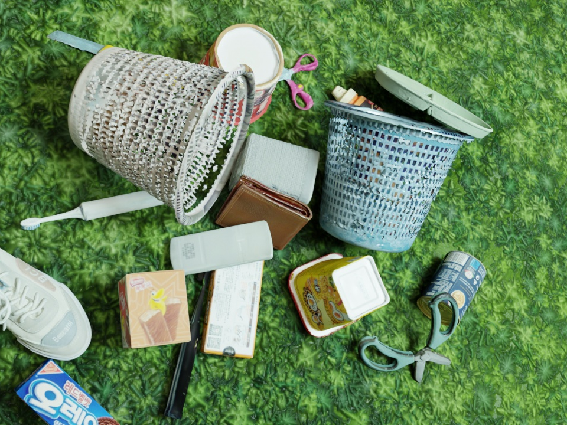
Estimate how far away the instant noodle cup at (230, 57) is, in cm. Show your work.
Edges: (215, 40), (270, 103)
Physical size: about 13.2 cm
Size in the image = sqrt((270 - 215)^2 + (103 - 40)^2) = 84 px
Focal length: about 540 px
Distance from the camera = focal length * physical size / size in the image = 540 * 13.2 / 84 = 84.9 cm
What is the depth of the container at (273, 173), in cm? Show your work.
Edges: (237, 160), (315, 176)
Physical size: about 12.6 cm
Size in the image = sqrt((315 - 237)^2 + (176 - 160)^2) = 80 px
Distance from the camera = focal length * physical size / size in the image = 540 * 12.6 / 80 = 85.0 cm
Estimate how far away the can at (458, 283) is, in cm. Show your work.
Edges: (470, 254), (429, 318)
Physical size: about 13.0 cm
Size in the image = sqrt((470 - 429)^2 + (318 - 254)^2) = 76 px
Distance from the camera = focal length * physical size / size in the image = 540 * 13.0 / 76 = 92.4 cm
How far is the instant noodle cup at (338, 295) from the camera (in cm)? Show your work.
Edges: (297, 308), (379, 273)
Physical size: about 13.6 cm
Size in the image = sqrt((379 - 297)^2 + (308 - 273)^2) = 89 px
Distance from the camera = focal length * physical size / size in the image = 540 * 13.6 / 89 = 82.5 cm
